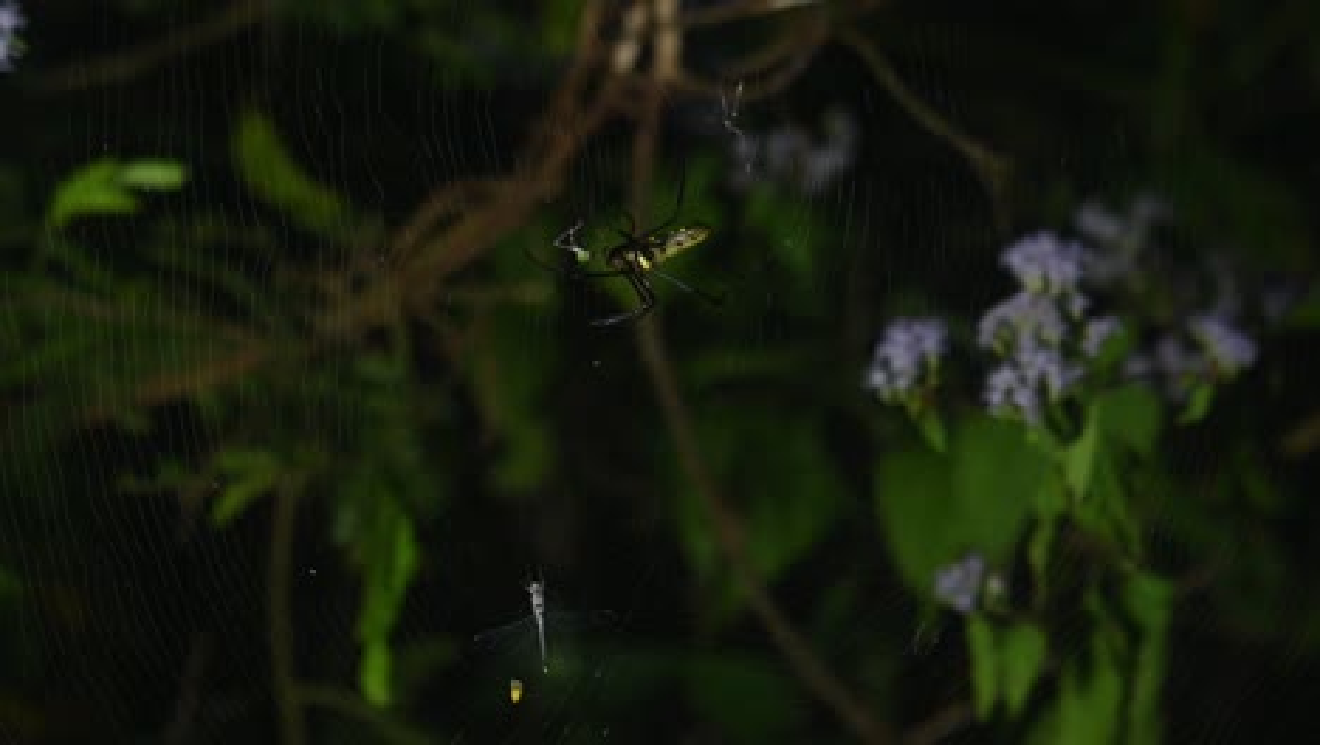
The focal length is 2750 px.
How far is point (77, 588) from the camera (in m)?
1.48
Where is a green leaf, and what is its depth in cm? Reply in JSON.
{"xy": [385, 594], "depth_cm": 136.9}
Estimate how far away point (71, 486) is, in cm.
144.6
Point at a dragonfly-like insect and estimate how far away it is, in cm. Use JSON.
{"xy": [545, 622], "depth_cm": 137.5}
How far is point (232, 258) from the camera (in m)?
1.51
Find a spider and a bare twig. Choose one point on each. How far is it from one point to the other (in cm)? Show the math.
Spider: pixel (636, 261), depth ≈ 135.3 cm
Bare twig: pixel (937, 122), depth ≈ 154.7 cm
Difference across the image ≈ 18.8 cm
Depth difference = 154.7 - 135.3 = 19.4 cm
Total distance = sqrt(difference across the image^2 + depth difference^2) = sqrt(18.8^2 + 19.4^2) = 27.0 cm
